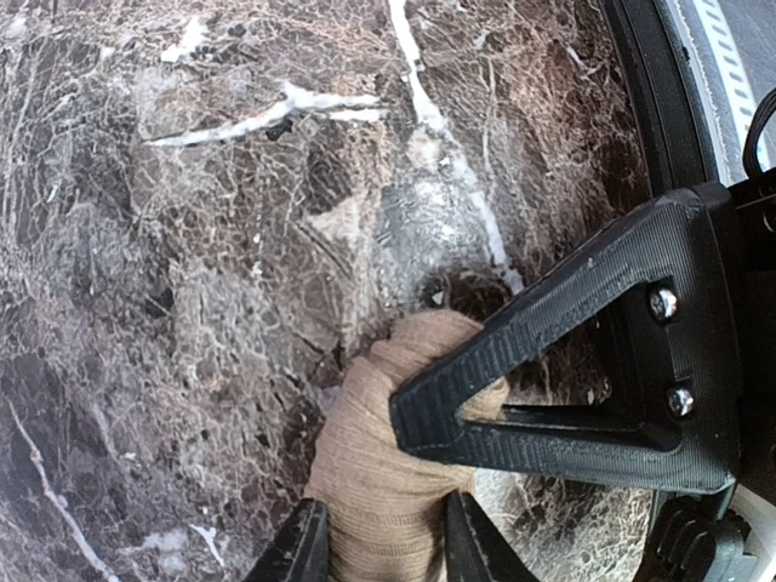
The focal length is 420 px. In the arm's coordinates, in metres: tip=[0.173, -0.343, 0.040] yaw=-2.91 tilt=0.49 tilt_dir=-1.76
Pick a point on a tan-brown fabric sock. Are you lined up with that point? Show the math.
Tan-brown fabric sock: at (383, 494)
Going straight down, the gripper lands at: (387, 513)
Offset right in the image ≈ -0.001 m
Offset up in the image ≈ 0.005 m
Image right, in the arm's axes = (cos(yaw), sin(yaw)) = (cos(-2.91), sin(-2.91)) = (-0.973, -0.230)
Image up, in the arm's axes = (-sin(yaw), cos(yaw)) = (0.230, -0.973)
Move = offset right * image right + offset up * image up = -0.001 * (-0.973, -0.230) + 0.005 * (0.230, -0.973) = (0.002, -0.005) m
Target = tip + move = (0.173, -0.343) + (0.002, -0.005) = (0.175, -0.348) m
Distance to move = sqrt(0.002^2 + (-0.005)^2) = 0.005 m
Lined up (within 0.02 m)? 0.005 < 0.02, so yes
